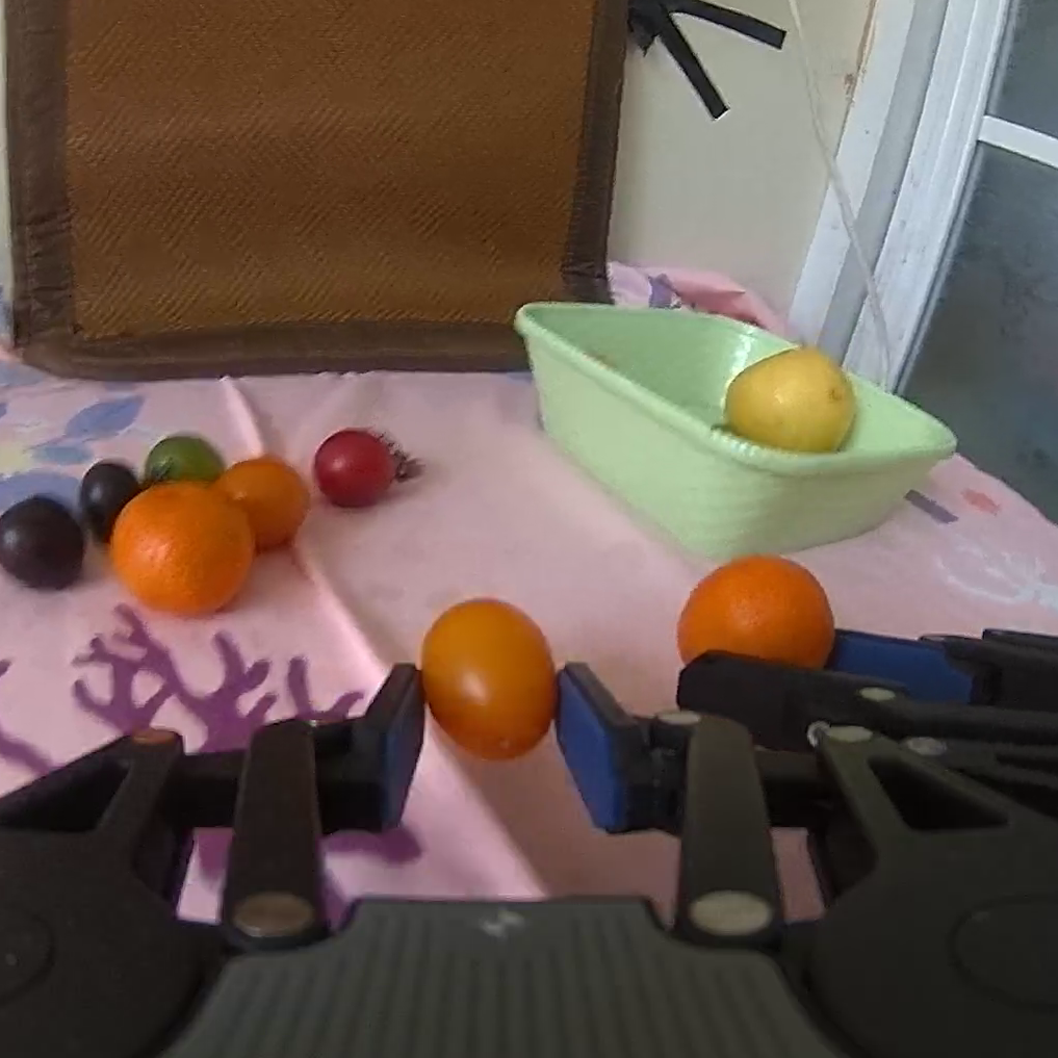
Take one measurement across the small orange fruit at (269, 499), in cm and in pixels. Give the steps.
Actual size ~ 2.8 cm
Opposite edges: (244, 461), (294, 535)
Apparent size = sqrt((294 - 244)**2 + (535 - 461)**2) = 89 px
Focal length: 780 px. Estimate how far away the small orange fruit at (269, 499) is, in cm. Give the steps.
Distance from the camera = focal length * actual size / apparent size = 780 * 2.8 / 89 = 24.5 cm
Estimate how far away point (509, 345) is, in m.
0.452
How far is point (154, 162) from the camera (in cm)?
37.1
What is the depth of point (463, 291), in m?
0.485
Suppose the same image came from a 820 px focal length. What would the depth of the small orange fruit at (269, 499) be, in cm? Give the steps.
Distance from the camera = focal length * actual size / apparent size = 820 * 2.8 / 89 = 25.8 cm
